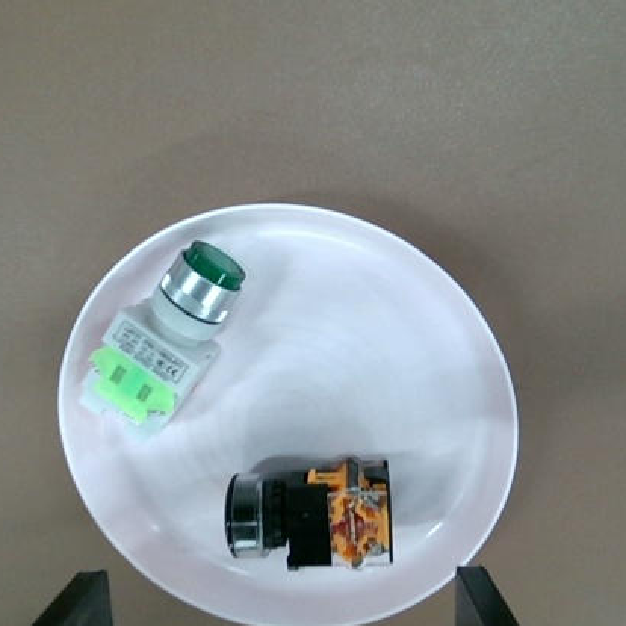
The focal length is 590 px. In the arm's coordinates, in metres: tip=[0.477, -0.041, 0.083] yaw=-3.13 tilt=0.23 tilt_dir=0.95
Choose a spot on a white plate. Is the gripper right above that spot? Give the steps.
White plate: at (359, 354)
Spot straight below the gripper: (322, 442)
Error right in the image ~ 0.016 m
Error up in the image ~ 0.040 m
Image right, in the arm's axes = (cos(yaw), sin(yaw)) = (cos(-3.13), sin(-3.13)) = (-1.000, -0.012)
Image up, in the arm's axes = (-sin(yaw), cos(yaw)) = (0.012, -1.000)
Move = error right * image right + error up * image up = 0.016 * (-1.000, -0.012) + 0.040 * (0.012, -1.000) = (-0.016, -0.040) m
New position = tip + move = (0.477, -0.041) + (-0.016, -0.040) = (0.461, -0.081) m
Length of the move = sqrt((-0.016)**2 + (-0.040)**2) = 0.043 m
Lined up (within 0.02 m)? 0.043 >= 0.02, so no
